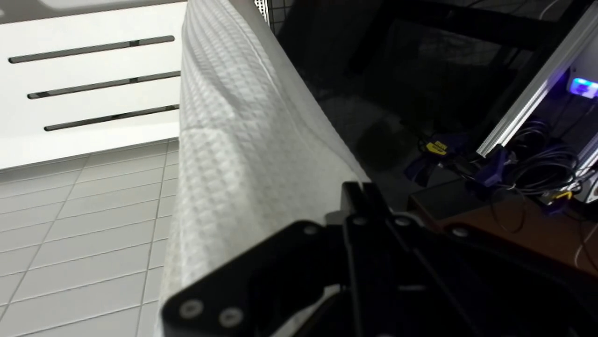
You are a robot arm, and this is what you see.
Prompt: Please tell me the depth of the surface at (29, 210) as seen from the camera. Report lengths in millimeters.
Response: 849 millimeters

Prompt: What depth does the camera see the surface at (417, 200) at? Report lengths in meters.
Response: 2.059 meters

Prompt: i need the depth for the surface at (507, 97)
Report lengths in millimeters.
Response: 670 millimeters

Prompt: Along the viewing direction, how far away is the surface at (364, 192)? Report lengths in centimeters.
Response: 15.4 centimeters

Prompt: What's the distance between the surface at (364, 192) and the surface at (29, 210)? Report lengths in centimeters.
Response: 98.8 centimeters

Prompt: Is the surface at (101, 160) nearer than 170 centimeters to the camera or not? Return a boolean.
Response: true

